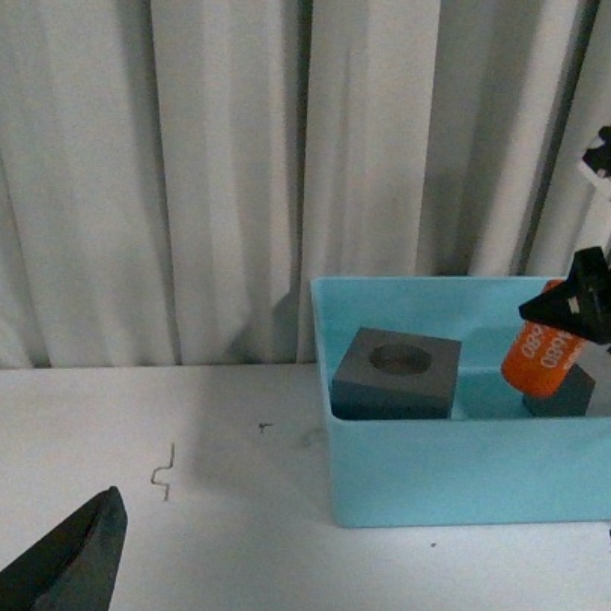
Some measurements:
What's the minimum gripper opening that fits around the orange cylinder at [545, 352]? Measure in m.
Roughly 0.042 m.

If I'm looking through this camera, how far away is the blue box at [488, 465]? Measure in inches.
Depth: 15.9 in.

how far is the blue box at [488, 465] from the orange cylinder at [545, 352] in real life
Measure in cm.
Roughly 9.3 cm in a straight line.

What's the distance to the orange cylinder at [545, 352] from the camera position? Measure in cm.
It's 42.6 cm away.

